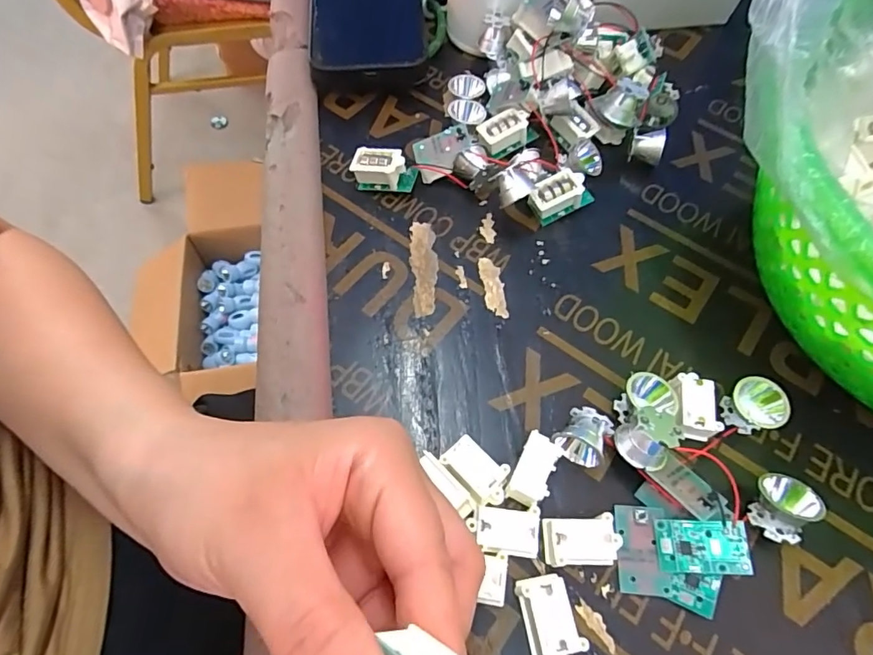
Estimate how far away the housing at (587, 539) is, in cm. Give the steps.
Opposite edges: (542, 538), (622, 538)
True size ≈ 3.1 cm
Size in pixels = 622 - 542 = 80 px
Focal length ≈ 490 px
Depth = focal length × true size / size in pixels = 490 × 3.1 / 80 = 19.0 cm
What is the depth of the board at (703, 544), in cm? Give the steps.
Opposite edges: (655, 545), (749, 547)
True size ≈ 3.7 cm
Size in pixels = √((749 - 655)² + (547 - 545)²) = 94 px
Depth = focal length × true size / size in pixels = 490 × 3.7 / 94 = 19.3 cm
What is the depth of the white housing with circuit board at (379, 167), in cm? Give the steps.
Opposite edges: (349, 168), (418, 171)
True size ≈ 3.9 cm
Size in pixels = √((418 - 349)² + (171 - 168)²) = 69 px
Depth = focal length × true size / size in pixels = 490 × 3.9 / 69 = 27.7 cm
